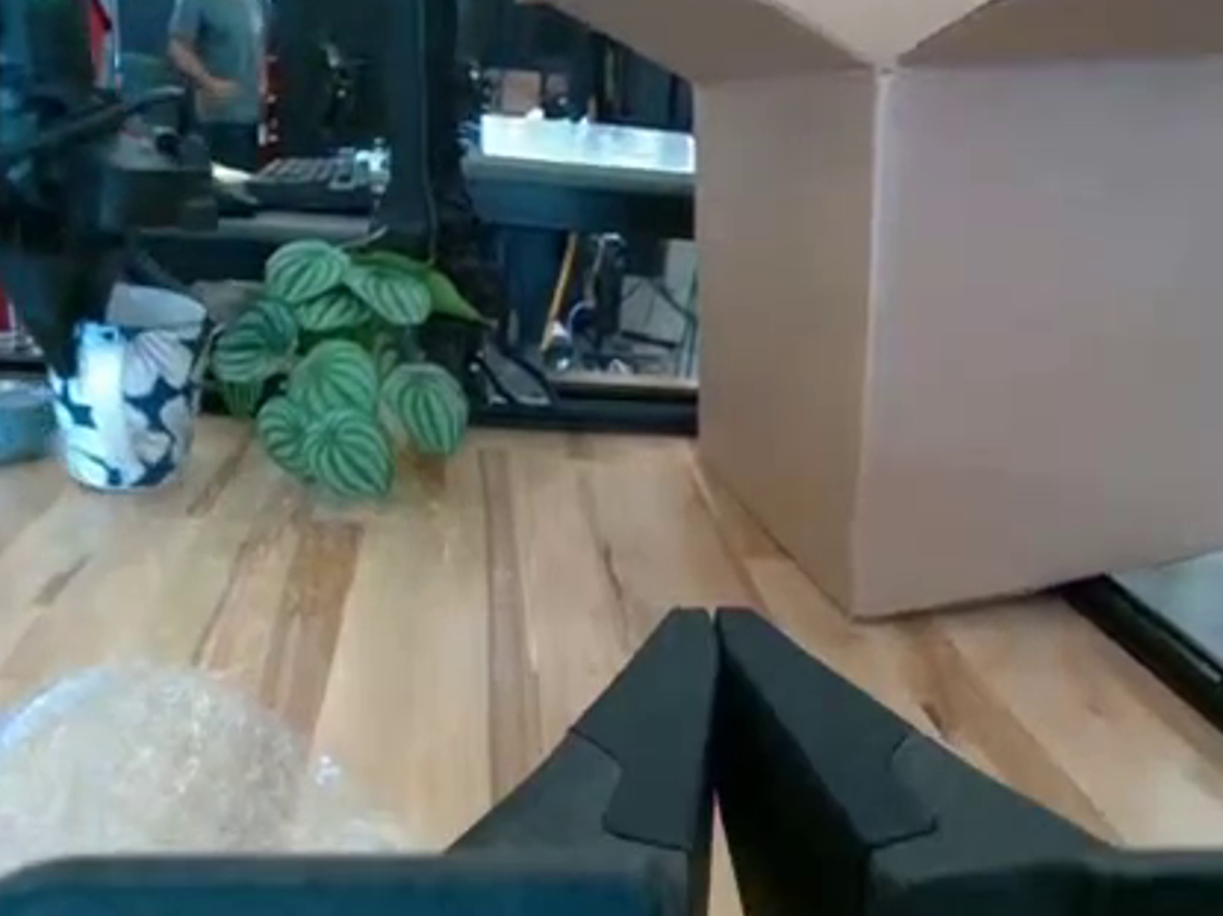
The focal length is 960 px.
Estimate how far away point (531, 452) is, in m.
0.660
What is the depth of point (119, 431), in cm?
53.1
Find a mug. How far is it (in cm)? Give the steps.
Position in the image: (134, 390)
Endpoints: (108, 490), (142, 287)
Apparent size = √((142 − 108)² + (490 − 287)²) = 206 px
Physical size ≈ 11.7 cm
Depth = focal length × physical size / apparent size = 960 × 11.7 / 206 = 54.5 cm
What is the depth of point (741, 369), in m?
0.576
